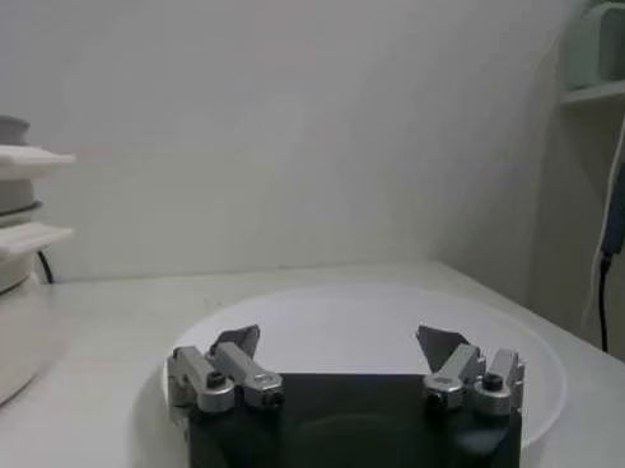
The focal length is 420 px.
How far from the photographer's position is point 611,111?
0.724m

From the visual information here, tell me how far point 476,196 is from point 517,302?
22.7cm

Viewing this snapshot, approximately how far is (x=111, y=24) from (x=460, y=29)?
1.726 feet

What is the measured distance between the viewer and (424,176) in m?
0.710

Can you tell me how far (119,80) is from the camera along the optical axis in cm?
61.6

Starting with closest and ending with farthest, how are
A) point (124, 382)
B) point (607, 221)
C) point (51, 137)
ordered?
1. point (124, 382)
2. point (607, 221)
3. point (51, 137)

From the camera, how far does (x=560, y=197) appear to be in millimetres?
760

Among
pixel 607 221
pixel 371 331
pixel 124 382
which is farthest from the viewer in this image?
pixel 607 221

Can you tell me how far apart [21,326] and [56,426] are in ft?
0.288

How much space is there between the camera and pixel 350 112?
26.35 inches

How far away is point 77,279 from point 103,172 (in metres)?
0.171

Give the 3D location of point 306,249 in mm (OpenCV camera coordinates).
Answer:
(-10, 27, 700)

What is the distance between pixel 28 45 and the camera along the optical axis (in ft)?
1.947

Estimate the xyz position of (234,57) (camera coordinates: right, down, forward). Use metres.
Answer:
(-0.115, -0.261, 0.629)

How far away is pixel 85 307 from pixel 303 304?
0.291 m

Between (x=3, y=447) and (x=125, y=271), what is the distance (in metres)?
0.395

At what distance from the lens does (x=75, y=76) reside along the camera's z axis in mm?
611

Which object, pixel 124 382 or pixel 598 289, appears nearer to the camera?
pixel 124 382

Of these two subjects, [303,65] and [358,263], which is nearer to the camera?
[303,65]

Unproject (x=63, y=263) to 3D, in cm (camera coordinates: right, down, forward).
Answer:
(-38.2, 4.6, 65.0)

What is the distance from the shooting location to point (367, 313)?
47.3 cm

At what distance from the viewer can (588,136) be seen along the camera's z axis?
746 millimetres

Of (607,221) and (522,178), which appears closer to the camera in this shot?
(607,221)
